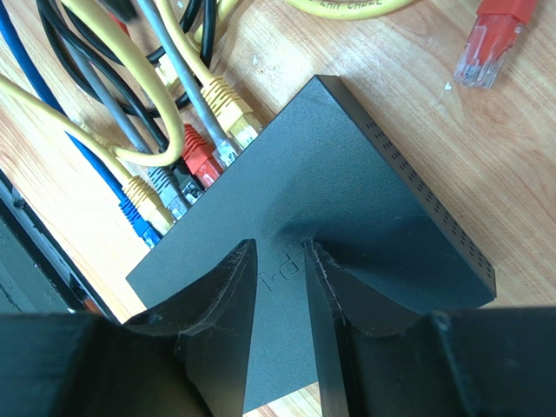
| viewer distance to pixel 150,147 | 21.1 centimeters. |
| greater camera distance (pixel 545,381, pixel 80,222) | Pixel 80,222. |
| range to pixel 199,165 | 17.7 centimeters. |
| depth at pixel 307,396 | 20.9 centimeters. |
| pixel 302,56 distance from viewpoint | 15.7 centimeters. |
